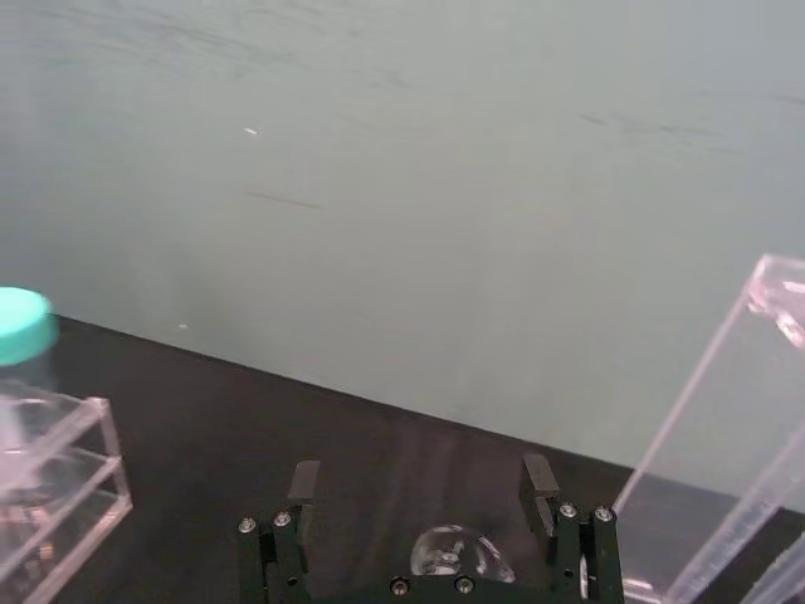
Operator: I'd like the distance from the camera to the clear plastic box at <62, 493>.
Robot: 20.9 cm
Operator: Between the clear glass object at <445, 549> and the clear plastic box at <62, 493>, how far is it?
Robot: 18.2 cm
